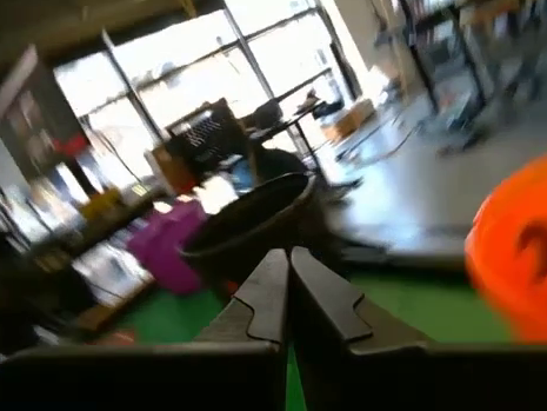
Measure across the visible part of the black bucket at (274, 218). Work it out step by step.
Actual span ≈ 14.7 cm
Edges: (194, 269), (319, 199)
Apparent span = √((319 − 194)² + (269 − 199)²) = 143 px
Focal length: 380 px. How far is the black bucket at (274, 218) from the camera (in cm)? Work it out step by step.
Depth = focal length × actual span / apparent span = 380 × 14.7 / 143 = 39.1 cm
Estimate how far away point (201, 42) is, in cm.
428.1
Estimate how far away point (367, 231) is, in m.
2.512
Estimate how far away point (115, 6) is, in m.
3.792
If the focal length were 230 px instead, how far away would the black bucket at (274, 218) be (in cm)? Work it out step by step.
Depth = focal length × actual span / apparent span = 230 × 14.7 / 143 = 23.6 cm
